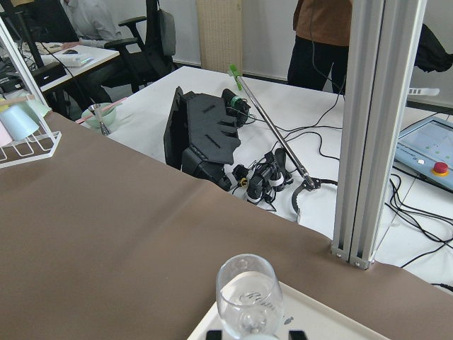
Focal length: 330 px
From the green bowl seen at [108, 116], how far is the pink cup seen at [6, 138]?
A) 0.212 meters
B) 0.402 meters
B) 0.402 meters
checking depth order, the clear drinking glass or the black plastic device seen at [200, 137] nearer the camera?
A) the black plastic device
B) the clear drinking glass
B) the clear drinking glass
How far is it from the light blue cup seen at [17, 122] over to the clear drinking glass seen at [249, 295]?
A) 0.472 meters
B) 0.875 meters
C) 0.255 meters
B) 0.875 meters
